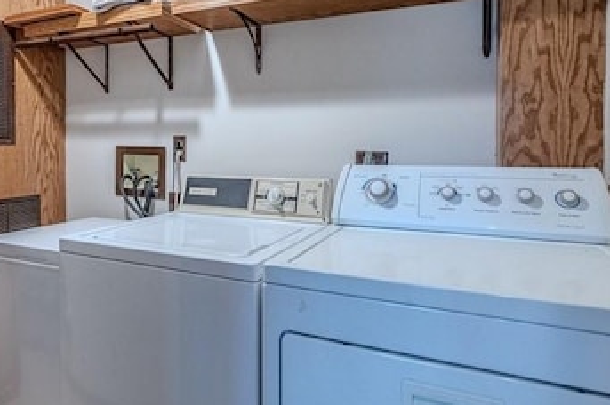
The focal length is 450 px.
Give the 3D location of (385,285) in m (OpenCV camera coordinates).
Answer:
(0.14, 0.15, 0.93)

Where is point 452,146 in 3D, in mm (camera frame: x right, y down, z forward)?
(506, -209, 1684)

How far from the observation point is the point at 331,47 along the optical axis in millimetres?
1784

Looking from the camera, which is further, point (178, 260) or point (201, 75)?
point (201, 75)

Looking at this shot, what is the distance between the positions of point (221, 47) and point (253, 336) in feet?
4.47

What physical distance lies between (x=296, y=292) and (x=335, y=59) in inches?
43.6

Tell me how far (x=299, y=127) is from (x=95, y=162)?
115cm

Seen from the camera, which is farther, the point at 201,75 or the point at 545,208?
the point at 201,75

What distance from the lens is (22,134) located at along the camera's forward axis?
2.07m

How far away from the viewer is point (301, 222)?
63.8 inches

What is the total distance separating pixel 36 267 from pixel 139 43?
3.58 ft

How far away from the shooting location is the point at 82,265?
1188 mm

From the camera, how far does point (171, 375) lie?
112 cm

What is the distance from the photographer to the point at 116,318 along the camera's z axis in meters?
1.16

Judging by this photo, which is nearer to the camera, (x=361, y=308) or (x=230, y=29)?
(x=361, y=308)

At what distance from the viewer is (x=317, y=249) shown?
1.20 meters

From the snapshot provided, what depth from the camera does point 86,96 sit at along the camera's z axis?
2228mm

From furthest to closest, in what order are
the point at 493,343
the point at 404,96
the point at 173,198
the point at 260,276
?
the point at 173,198
the point at 404,96
the point at 260,276
the point at 493,343

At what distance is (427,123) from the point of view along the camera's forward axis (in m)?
1.70

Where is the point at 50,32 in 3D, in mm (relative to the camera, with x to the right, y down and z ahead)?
(-1160, -772, 1856)

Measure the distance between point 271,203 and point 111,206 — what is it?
1.03m

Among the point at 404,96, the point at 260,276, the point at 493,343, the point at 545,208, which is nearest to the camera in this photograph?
the point at 493,343

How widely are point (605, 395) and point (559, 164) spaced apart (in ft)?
2.61
